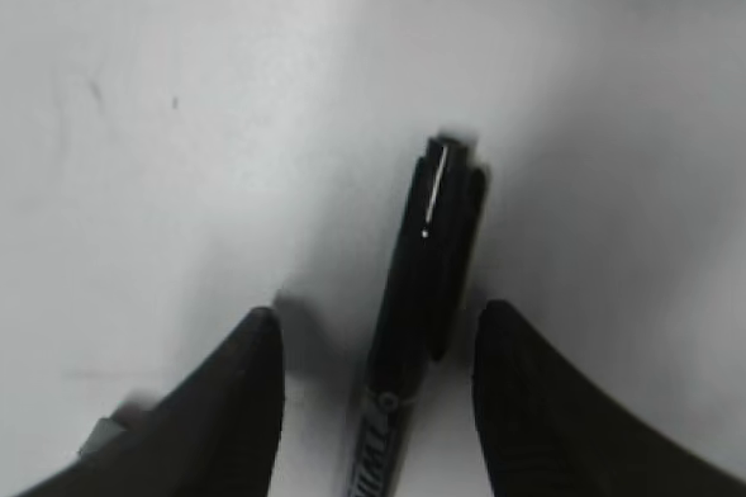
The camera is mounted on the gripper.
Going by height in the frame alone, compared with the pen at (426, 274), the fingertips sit lower.
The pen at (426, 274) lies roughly 0.9 in from the fingertips.
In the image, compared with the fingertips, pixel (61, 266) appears higher.
